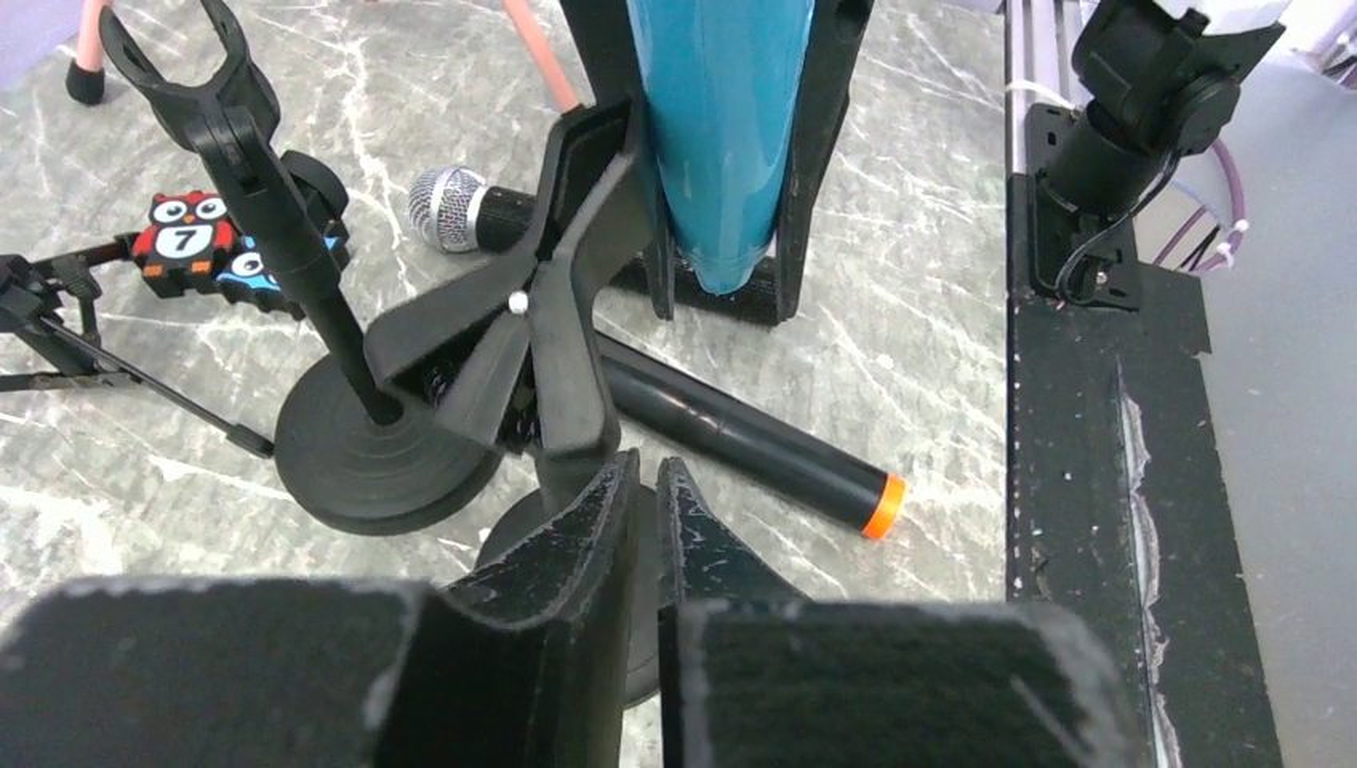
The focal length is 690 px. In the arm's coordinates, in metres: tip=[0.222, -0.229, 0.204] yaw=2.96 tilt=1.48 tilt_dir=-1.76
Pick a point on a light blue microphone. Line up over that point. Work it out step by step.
Light blue microphone: pixel (719, 47)
Going straight down, the gripper lands at: (647, 666)
Error right in the image ≈ 0.011 m
Error up in the image ≈ 0.052 m
Image right, in the arm's axes = (cos(yaw), sin(yaw)) = (cos(2.96), sin(2.96)) = (-0.984, 0.181)
Image up, in the arm's axes = (-sin(yaw), cos(yaw)) = (-0.181, -0.984)
Move = error right × image right + error up × image up = 0.011 × (-0.984, 0.181) + 0.052 × (-0.181, -0.984) = (-0.020, -0.049) m
New position = tip + move = (0.222, -0.229) + (-0.020, -0.049) = (0.202, -0.278) m
Distance to move = √((-0.020)² + (-0.049)²) = 0.053 m
Already lined up (within 0.02 m)? 0.053 ≥ 0.02, so no
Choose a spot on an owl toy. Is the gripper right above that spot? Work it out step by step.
Owl toy: pixel (186, 244)
Going straight down, the gripper lands at: (647, 666)
Error right in the image ≈ -0.274 m
Error up in the image ≈ 0.220 m
Image right, in the arm's axes = (cos(yaw), sin(yaw)) = (cos(2.96), sin(2.96)) = (-0.984, 0.181)
Image up, in the arm's axes = (-sin(yaw), cos(yaw)) = (-0.181, -0.984)
Move = error right × image right + error up × image up = -0.274 × (-0.984, 0.181) + 0.220 × (-0.181, -0.984) = (0.230, -0.266) m
New position = tip + move = (0.222, -0.229) + (0.230, -0.266) = (0.452, -0.495) m
Distance to move = √(0.230² + (-0.266)²) = 0.352 m
Lined up (within 0.02 m)? 0.352 ≥ 0.02, so no
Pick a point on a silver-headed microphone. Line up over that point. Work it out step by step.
Silver-headed microphone: pixel (450, 188)
Going straight down, the gripper lands at: (647, 666)
Error right in the image ≈ -0.120 m
Error up in the image ≈ 0.244 m
Image right, in the arm's axes = (cos(yaw), sin(yaw)) = (cos(2.96), sin(2.96)) = (-0.984, 0.181)
Image up, in the arm's axes = (-sin(yaw), cos(yaw)) = (-0.181, -0.984)
Move = error right × image right + error up × image up = -0.120 × (-0.984, 0.181) + 0.244 × (-0.181, -0.984) = (0.074, -0.262) m
New position = tip + move = (0.222, -0.229) + (0.074, -0.262) = (0.296, -0.491) m
Distance to move = √(0.074² + (-0.262)²) = 0.272 m
Already lined up (within 0.02 m)? 0.272 ≥ 0.02, so no
